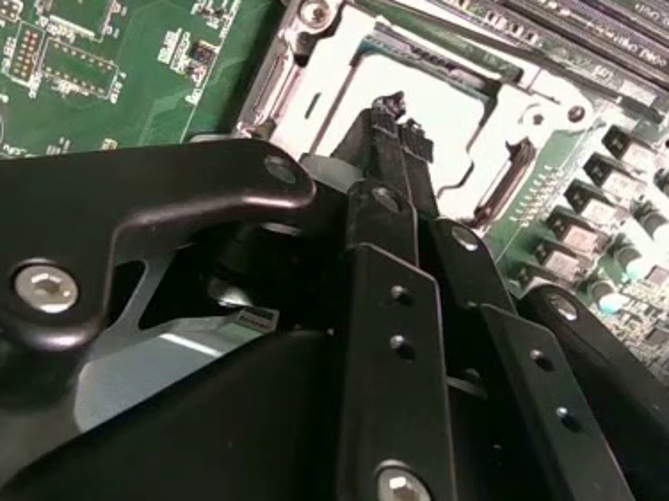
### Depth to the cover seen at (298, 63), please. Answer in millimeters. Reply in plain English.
The distance between the lens and the cover seen at (298, 63) is 188 millimeters.

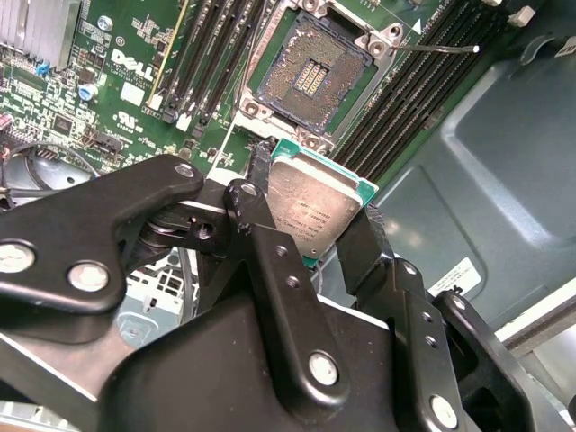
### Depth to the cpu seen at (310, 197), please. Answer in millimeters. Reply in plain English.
The distance between the lens and the cpu seen at (310, 197) is 145 millimeters.

